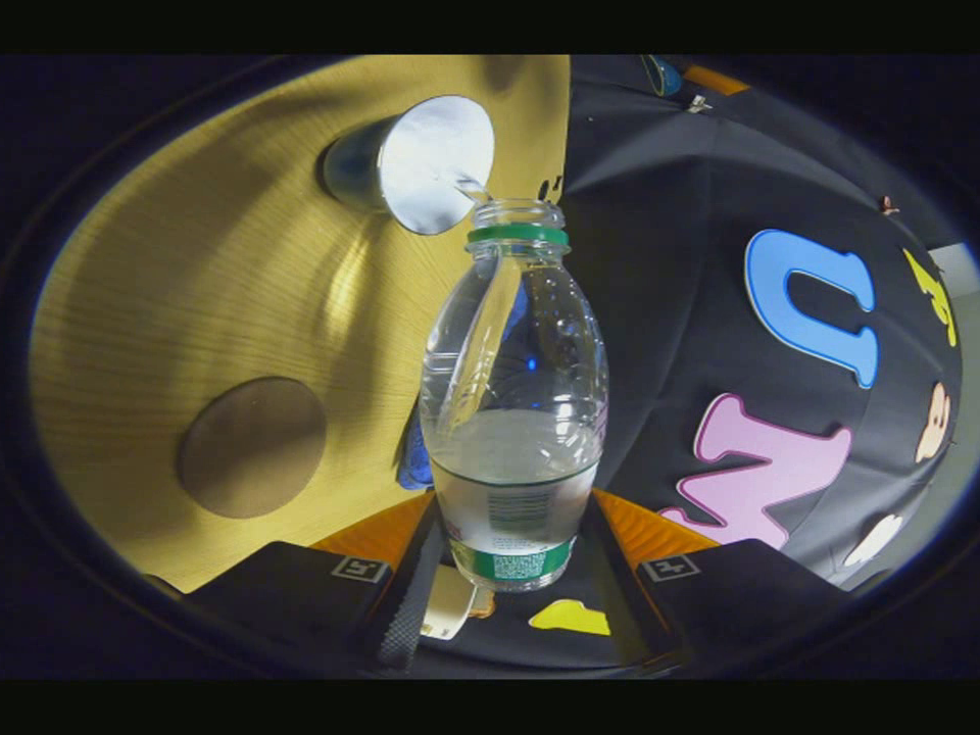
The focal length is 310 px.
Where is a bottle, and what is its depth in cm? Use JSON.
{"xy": [513, 374], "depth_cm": 9.0}
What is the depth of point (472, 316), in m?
0.090
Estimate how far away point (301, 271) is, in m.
0.101
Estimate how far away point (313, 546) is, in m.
0.076
